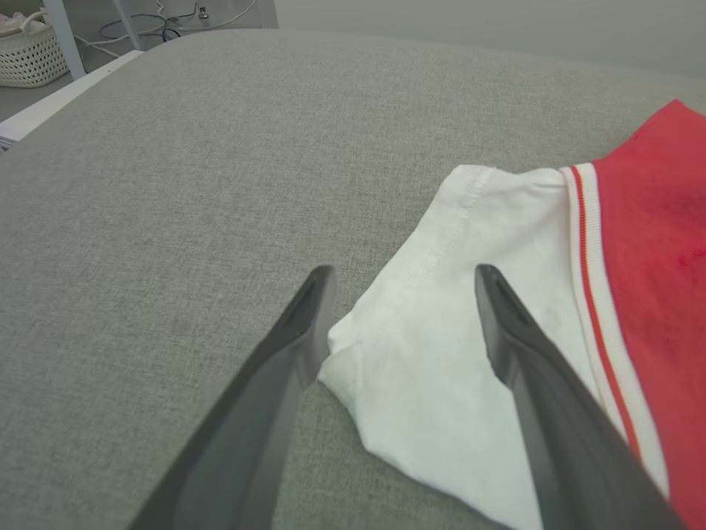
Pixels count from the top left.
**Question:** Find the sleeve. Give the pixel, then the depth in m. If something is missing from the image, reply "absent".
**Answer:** (426,346), 0.141m

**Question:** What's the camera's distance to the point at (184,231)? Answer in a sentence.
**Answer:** The depth is 0.184m.

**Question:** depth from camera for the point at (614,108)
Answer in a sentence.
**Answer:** It's roughly 0.237m from the lens.

